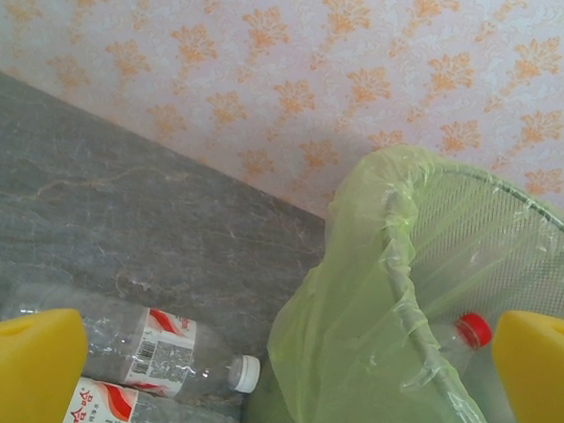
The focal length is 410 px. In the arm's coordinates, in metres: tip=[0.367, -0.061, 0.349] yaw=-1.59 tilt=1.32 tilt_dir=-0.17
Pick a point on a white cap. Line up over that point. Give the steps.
White cap: at (250, 373)
Going straight down, the gripper lands: below the picture
Error right in the picture ~ 0.114 m
Error up in the picture ~ 0.116 m
Picture right, in the arm's axes = (cos(yaw), sin(yaw)) = (cos(-1.59), sin(-1.59)) = (-0.019, -1.000)
Picture up, in the arm's axes = (-sin(yaw), cos(yaw)) = (1.000, -0.019)
Move = error right * picture right + error up * picture up = 0.114 * (-0.019, -1.000) + 0.116 * (1.000, -0.019) = (0.114, -0.116) m
Goal = tip + move = (0.367, -0.061) + (0.114, -0.116) = (0.481, -0.177) m
Length of the move = sqrt(0.114**2 + (-0.116)**2) = 0.163 m
Lined up before moving (within 0.02 m)? 0.163 >= 0.02, so no
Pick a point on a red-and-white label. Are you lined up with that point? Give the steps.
Red-and-white label: at (161, 359)
Going straight down, the gripper lands: below the picture
Error right in the picture ~ 0.027 m
Error up in the picture ~ 0.106 m
Picture right, in the arm's axes = (cos(yaw), sin(yaw)) = (cos(-1.59), sin(-1.59)) = (-0.019, -1.000)
Picture up, in the arm's axes = (-sin(yaw), cos(yaw)) = (1.000, -0.019)
Move = error right * picture right + error up * picture up = 0.027 * (-0.019, -1.000) + 0.106 * (1.000, -0.019) = (0.105, -0.029) m
Goal = tip + move = (0.367, -0.061) + (0.105, -0.029) = (0.472, -0.090) m
Length of the move = sqrt(0.105**2 + (-0.029)**2) = 0.109 m
Lined up (within 0.02 m)? 0.109 >= 0.02, so no
